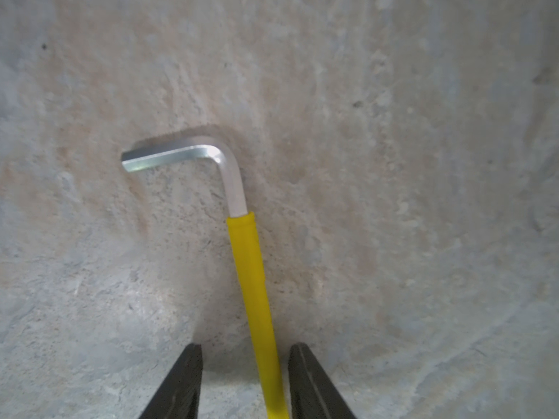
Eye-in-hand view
**The yellow-sleeved hex key located at (x=248, y=263): nearer than 2 centimeters to the end effector's fingertips?**
no

